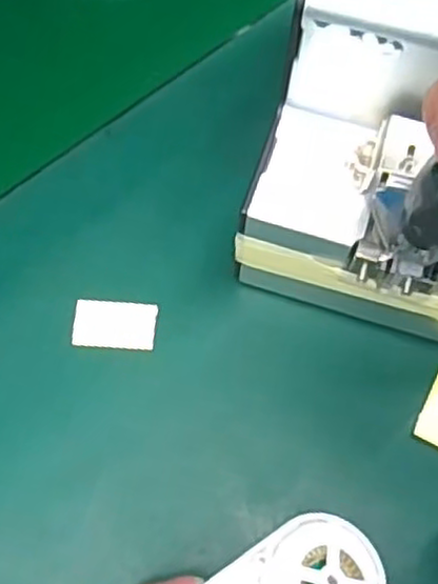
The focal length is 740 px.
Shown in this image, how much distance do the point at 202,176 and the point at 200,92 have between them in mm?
50

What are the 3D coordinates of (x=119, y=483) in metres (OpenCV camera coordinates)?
(-0.047, 0.090, 0.348)

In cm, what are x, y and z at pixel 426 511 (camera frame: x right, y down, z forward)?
(9.5, 10.1, 34.7)

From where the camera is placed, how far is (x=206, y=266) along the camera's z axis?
0.38 metres

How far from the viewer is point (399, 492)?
0.35 metres

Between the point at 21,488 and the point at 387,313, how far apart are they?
0.648ft

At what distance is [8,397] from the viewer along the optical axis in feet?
1.18

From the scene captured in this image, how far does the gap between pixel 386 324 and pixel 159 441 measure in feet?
0.41

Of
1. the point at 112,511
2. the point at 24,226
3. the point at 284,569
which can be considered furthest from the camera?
the point at 24,226

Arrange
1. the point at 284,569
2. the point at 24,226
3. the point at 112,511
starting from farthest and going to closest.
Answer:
the point at 24,226
the point at 112,511
the point at 284,569

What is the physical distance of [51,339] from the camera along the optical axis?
1.199 ft

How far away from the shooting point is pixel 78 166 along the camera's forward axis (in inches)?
15.69

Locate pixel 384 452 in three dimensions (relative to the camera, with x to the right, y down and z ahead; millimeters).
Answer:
(77, 75, 353)

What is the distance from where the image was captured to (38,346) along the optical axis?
0.36 m

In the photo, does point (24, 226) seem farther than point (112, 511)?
Yes

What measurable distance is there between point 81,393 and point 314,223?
0.14m

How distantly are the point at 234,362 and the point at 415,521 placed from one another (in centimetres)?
10.9

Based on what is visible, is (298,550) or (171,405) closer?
(298,550)

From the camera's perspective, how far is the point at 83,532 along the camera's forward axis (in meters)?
0.34

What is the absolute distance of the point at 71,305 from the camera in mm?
371

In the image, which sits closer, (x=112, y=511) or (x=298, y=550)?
(x=298, y=550)

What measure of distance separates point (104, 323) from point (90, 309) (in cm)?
1.1

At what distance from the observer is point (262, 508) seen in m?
0.34
